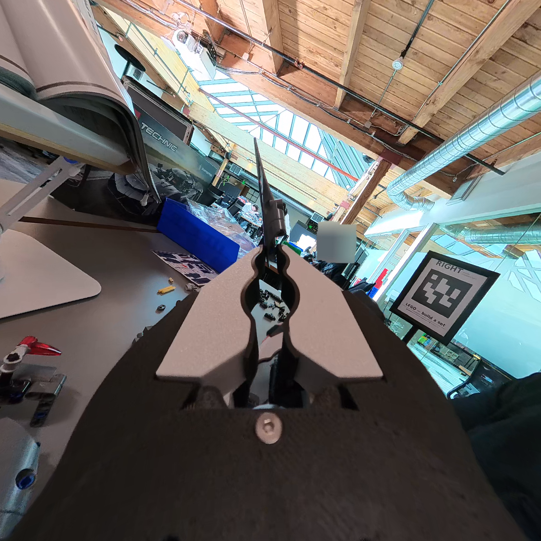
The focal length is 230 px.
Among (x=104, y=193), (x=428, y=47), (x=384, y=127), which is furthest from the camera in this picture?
(x=384, y=127)

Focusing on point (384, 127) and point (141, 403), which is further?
point (384, 127)

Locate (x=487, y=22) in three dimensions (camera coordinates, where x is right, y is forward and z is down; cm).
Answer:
(195.3, 203.9, -222.6)

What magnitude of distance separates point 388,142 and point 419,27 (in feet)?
5.499

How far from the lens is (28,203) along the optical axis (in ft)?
0.868

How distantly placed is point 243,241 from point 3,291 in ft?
1.907

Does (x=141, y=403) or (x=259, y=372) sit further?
(x=259, y=372)

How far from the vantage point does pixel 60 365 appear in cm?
19.5

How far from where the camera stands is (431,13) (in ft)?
7.231

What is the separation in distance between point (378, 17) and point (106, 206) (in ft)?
11.922

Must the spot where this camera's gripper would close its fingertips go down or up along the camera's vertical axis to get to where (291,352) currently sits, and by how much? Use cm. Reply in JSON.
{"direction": "down", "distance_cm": 4.1}

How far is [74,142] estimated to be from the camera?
0.209 metres

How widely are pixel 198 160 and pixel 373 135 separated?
415.9cm

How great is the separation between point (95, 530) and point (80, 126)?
27.8 cm

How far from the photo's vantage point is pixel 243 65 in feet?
13.532

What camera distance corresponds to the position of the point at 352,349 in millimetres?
71

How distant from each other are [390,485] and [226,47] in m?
5.811

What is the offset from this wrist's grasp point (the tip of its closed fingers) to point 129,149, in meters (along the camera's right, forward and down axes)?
(-0.173, 0.126, -0.133)

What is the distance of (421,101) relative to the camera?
3165mm

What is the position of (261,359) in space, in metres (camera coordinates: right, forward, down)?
(-0.011, 0.275, 0.108)

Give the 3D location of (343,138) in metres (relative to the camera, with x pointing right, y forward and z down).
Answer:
(1.315, 4.083, -2.370)

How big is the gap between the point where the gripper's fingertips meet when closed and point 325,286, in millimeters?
63

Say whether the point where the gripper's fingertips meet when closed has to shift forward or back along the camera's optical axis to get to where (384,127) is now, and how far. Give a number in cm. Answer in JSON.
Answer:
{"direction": "forward", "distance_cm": 369.8}

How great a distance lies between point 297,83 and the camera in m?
4.003

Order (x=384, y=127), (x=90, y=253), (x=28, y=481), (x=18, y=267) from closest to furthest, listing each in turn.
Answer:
(x=28, y=481) < (x=18, y=267) < (x=90, y=253) < (x=384, y=127)

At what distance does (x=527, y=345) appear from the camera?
1.637 meters

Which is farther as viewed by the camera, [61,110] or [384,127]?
[384,127]
